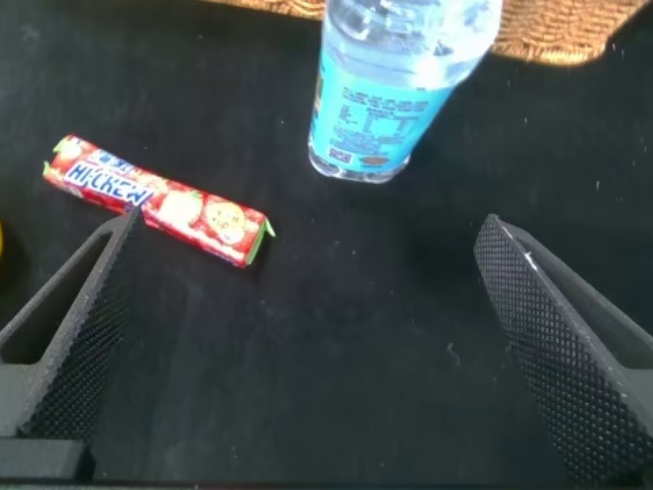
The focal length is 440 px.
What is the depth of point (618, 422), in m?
0.07
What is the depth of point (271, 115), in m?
0.27
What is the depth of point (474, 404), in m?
0.23
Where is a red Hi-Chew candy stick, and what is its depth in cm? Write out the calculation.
Location: (195, 215)
Opposite edges: (56, 156), (258, 243)
Apparent size = √((258 − 56)² + (243 − 156)²) = 220 px
True size ≈ 12.5 cm
Depth = focal length × true size ÷ apparent size = 440 × 12.5 ÷ 220 = 25.0 cm
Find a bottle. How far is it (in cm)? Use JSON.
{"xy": [404, 46], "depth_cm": 14.1}
